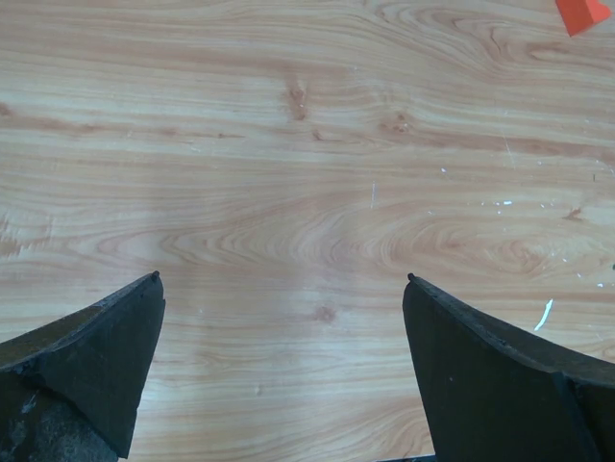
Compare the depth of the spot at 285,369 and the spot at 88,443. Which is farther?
spot at 285,369
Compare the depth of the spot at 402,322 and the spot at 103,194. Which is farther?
spot at 402,322
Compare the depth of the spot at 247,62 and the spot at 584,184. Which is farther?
spot at 584,184
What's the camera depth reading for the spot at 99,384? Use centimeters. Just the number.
9.4
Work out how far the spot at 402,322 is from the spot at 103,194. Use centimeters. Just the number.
24.9
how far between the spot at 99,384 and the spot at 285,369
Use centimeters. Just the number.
23.0
